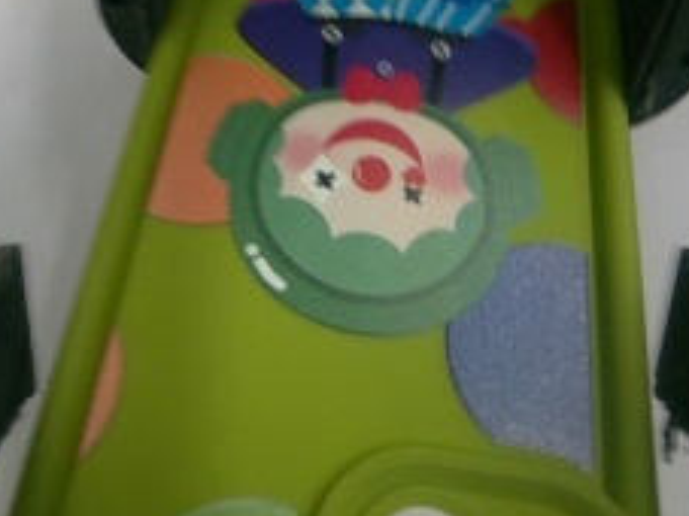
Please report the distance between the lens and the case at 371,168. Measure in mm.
about 79 millimeters
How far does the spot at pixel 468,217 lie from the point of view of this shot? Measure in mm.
about 78 millimeters
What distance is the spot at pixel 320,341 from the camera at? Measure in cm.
about 7.1 centimeters
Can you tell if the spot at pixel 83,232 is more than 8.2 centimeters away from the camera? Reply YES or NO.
YES
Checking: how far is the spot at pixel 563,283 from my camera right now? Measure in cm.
about 7.7 centimeters
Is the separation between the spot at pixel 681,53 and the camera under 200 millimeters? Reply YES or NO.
YES
